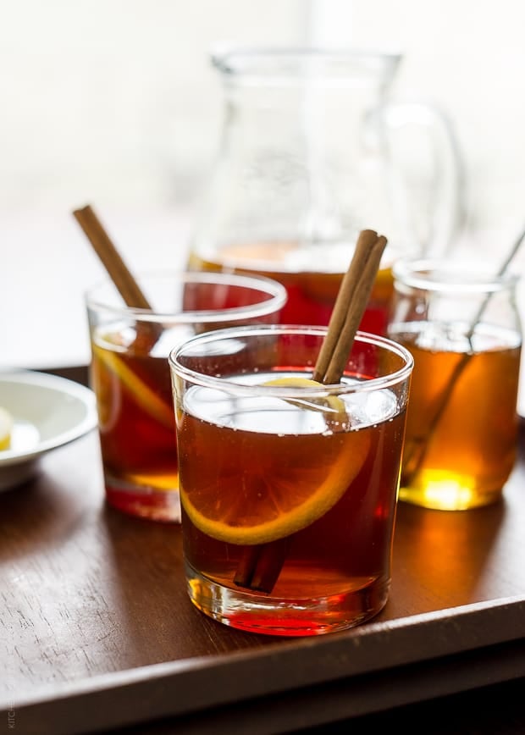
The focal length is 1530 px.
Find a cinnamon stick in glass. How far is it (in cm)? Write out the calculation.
Location: (325, 372)
Opposite edges: (254, 588), (376, 232)
Apparent size = sqrt((376 - 254)^2 + (588 - 232)^2) = 376 px
Actual size: about 13.4 cm
Distance from the camera = focal length * actual size / apparent size = 1530 * 13.4 / 376 = 54.5 cm
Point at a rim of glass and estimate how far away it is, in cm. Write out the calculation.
Location: (282, 389)
Opposite edges: (168, 358), (412, 367)
Apparent size = sqrt((412 - 168)^2 + (367 - 358)^2) = 244 px
Actual size: about 8.4 cm
Distance from the camera = focal length * actual size / apparent size = 1530 * 8.4 / 244 = 52.7 cm
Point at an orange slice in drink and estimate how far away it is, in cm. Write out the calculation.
Location: (280, 486)
Opposite edges: (201, 530), (368, 435)
Apparent size = sqrt((368 - 201)^2 + (530 - 435)^2) = 192 px
Actual size: about 6.5 cm
Distance from the camera = focal length * actual size / apparent size = 1530 * 6.5 / 192 = 51.8 cm
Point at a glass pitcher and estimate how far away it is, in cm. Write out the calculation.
Location: (323, 175)
Opposite edges: (302, 51), (363, 328)
Apparent size = sqrt((363 - 302)^2 + (328 - 51)^2) = 284 px
Actual size: about 13.9 cm
Distance from the camera = focal length * actual size / apparent size = 1530 * 13.9 / 284 = 74.9 cm
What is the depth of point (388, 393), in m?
0.524
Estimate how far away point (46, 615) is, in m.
0.547
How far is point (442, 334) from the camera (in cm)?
63.2
